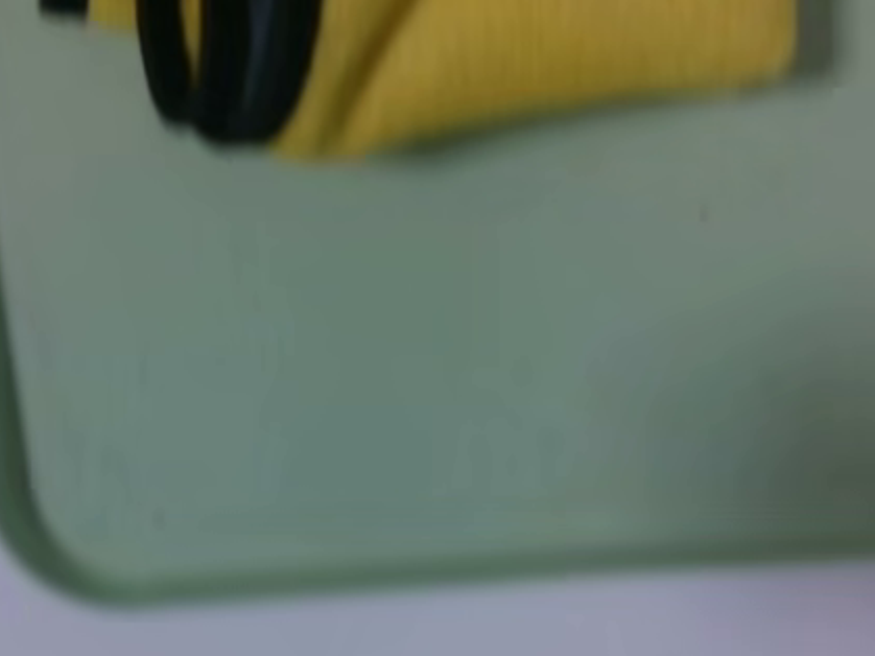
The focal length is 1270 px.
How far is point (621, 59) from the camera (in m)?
0.26
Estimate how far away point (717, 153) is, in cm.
30.6
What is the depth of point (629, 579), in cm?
33.5
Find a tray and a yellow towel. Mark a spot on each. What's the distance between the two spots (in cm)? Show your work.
Tray: pixel (640, 335), depth: about 31.7 cm
Yellow towel: pixel (435, 42), depth: about 26.0 cm
Gap in the image plane: about 7.8 cm
Depth gap = 31.7 - 26.0 = 5.7 cm
Total distance = sqrt(gap in the image plane^2 + depth gap^2) = sqrt(7.8^2 + 5.7^2) = 9.7 cm
